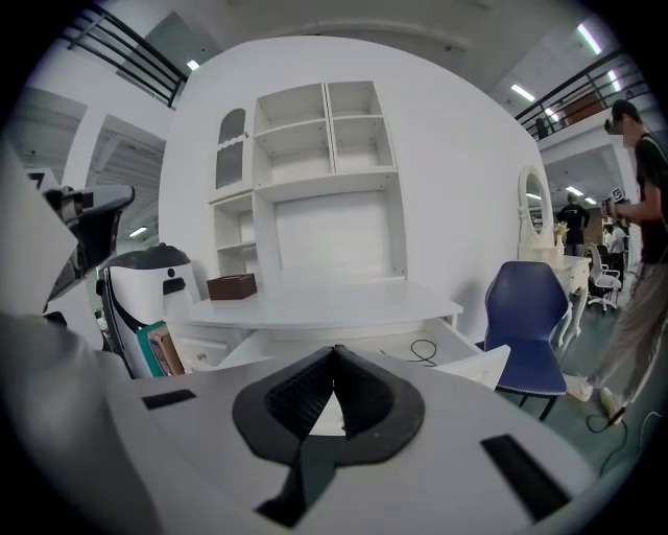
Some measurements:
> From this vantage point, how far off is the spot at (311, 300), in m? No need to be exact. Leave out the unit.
0.54
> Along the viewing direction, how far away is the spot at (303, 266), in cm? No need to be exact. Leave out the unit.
94
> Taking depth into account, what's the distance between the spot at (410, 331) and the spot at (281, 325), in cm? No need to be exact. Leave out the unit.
41
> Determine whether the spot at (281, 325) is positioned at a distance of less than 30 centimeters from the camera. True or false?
False
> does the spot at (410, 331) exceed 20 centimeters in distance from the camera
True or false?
True
